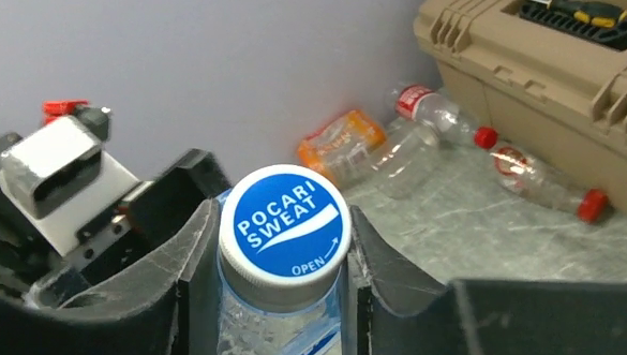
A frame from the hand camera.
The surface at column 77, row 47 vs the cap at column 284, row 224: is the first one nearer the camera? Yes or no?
No.
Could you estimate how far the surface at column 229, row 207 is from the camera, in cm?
11.7cm.
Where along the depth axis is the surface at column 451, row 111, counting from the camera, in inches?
29.7in.
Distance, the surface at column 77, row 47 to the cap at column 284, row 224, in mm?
614mm.
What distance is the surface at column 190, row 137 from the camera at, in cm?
74.3cm.
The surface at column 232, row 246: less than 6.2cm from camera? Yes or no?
No.
